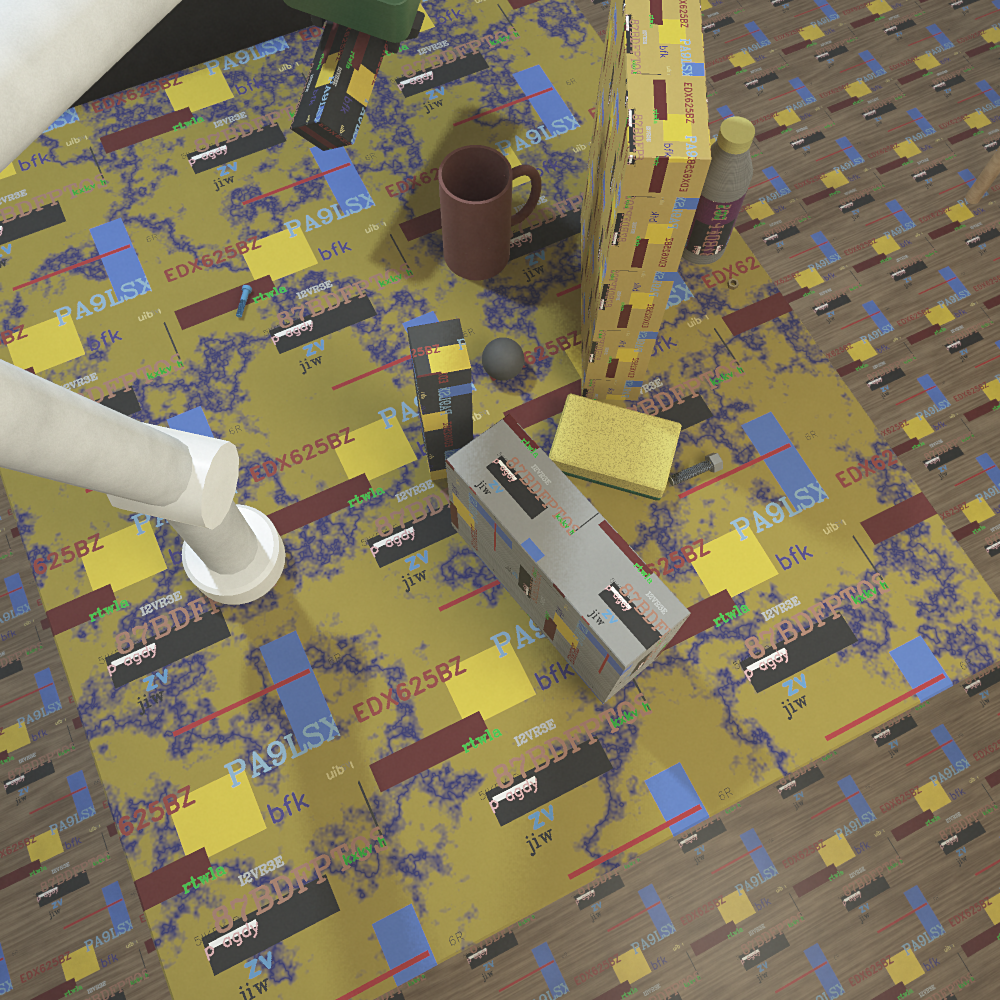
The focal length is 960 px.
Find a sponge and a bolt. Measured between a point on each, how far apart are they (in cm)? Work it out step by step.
Sponge: pixel (615, 446), depth ≈ 85.8 cm
Bolt: pixel (697, 469), depth ≈ 86.6 cm
Gap in the image plane ≈ 7.8 cm
Depth gap = 86.6 - 85.8 = 0.8 cm
Total distance = √(gap in the image plane² + depth gap²) = √(7.8² + 0.8²) = 7.8 cm
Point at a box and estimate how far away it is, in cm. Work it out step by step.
Position in the image: (442, 390)
Opposite edges: (418, 403), (471, 395)
Apparent size = √((471 - 418)² + (403 - 395)²) = 54 px
Real size ≈ 4.1 cm
Depth = focal length · real size / apparent size = 960 · 4.1 / 54 = 72.9 cm
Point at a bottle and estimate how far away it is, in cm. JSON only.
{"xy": [721, 192], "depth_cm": 86.5}
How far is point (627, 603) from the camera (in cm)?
68.3
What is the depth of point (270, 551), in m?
0.808
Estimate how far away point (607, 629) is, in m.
0.676
